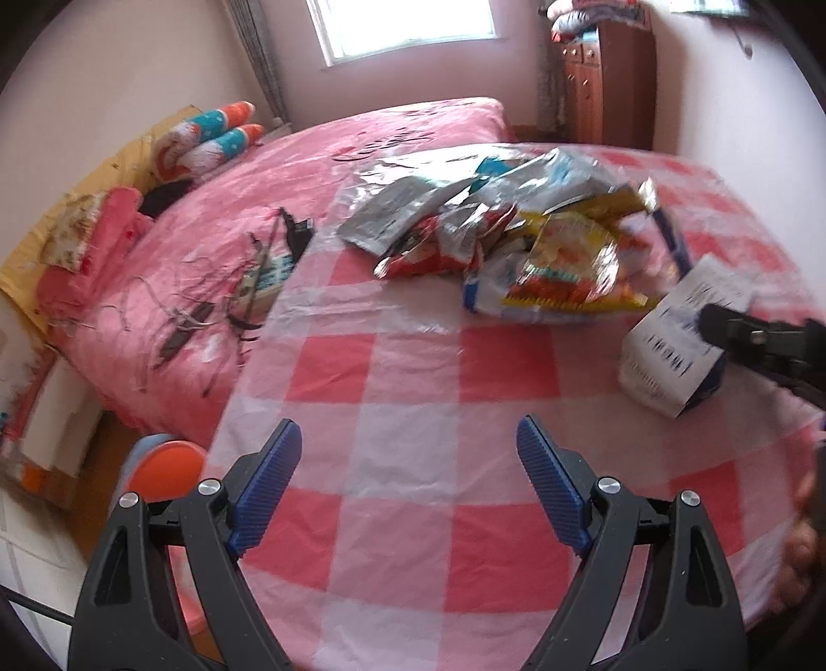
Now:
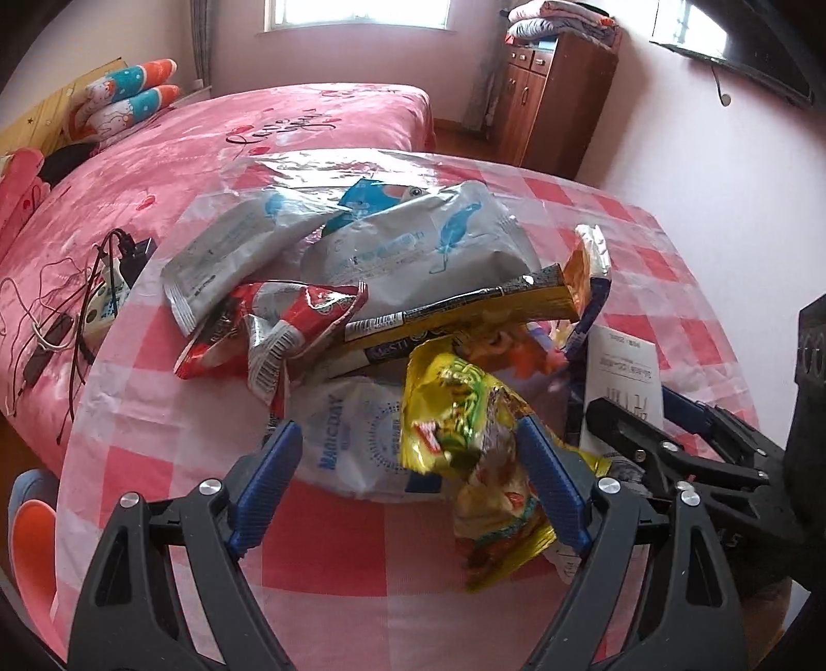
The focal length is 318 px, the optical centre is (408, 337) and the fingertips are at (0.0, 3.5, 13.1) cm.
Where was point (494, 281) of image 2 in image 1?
[592, 193]
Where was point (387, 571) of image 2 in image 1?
[558, 376]
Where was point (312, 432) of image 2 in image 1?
[498, 281]
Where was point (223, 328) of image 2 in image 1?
[415, 241]
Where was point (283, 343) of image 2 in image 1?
[475, 226]
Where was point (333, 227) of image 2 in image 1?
[476, 187]
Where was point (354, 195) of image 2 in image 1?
[485, 167]
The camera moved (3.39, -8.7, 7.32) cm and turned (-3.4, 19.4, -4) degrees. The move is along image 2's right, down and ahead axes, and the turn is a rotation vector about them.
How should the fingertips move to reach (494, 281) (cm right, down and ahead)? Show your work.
Same point in image 1: (592, 193)
Lens distortion: too large to triangulate
Estimated depth ≈ 15.2 cm
Right of the camera ≈ 4.3 cm
Down from the camera ≈ -2.8 cm
From the fingertips = (right, down, depth) - fingertips = (4.3, -2.8, 15.2) - (0.0, 3.5, 13.1) = (4.3, -6.3, 2.1) cm
Between the fingers? no
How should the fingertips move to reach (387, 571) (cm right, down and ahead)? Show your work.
Same point in image 1: (558, 376)
Lens distortion: too large to triangulate
Estimated depth ≈ 11.2 cm
Right of the camera ≈ -0.9 cm
Down from the camera ≈ 10.3 cm
From the fingertips = (right, down, depth) - fingertips = (-0.9, 10.3, 11.2) - (0.0, 3.5, 13.1) = (-0.9, 6.8, -1.9) cm
Between the fingers? no
